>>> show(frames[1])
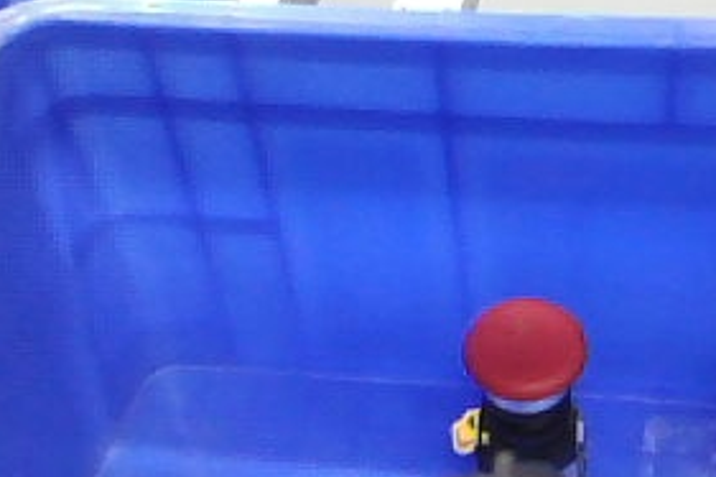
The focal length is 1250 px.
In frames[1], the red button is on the right.
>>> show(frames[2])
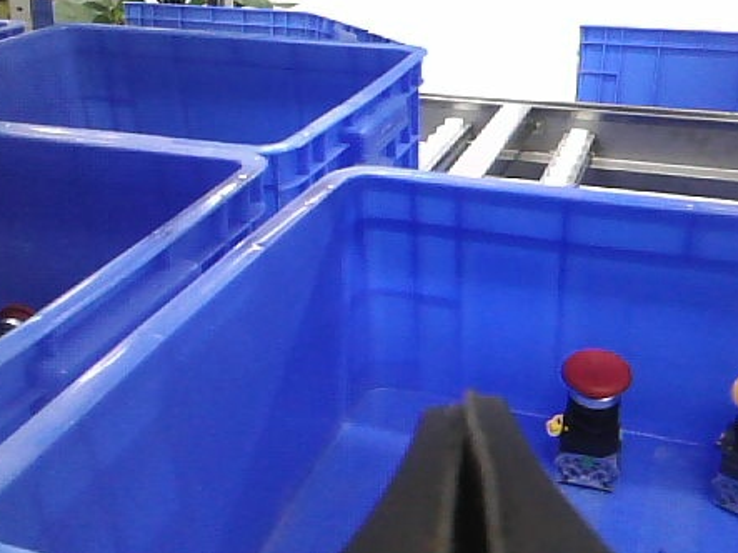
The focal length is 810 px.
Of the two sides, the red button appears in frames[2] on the right.
